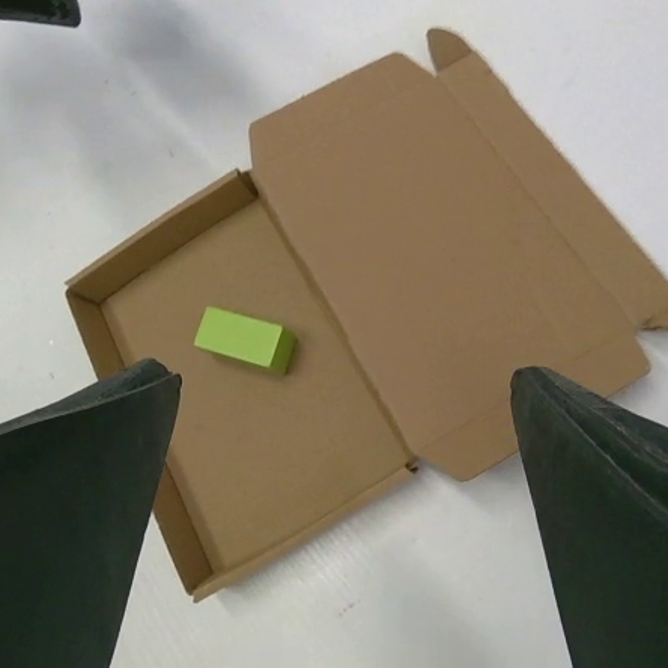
<question>Please check if the small yellow-green rectangular block located at (242, 337)'s width goes beyond 1cm. (yes/no)</question>
<answer>Yes</answer>
<question>what is distance of the box located at (406, 224) to the camera
Measure in centimeters. Number only.</question>
<answer>33</answer>
<question>How far into the scene is the small yellow-green rectangular block located at (242, 337), counting from the camera, in centimeters? Number only.</question>
<answer>33</answer>
<question>What's the physical length of the small yellow-green rectangular block located at (242, 337), in centimeters? Number only.</question>
<answer>6</answer>
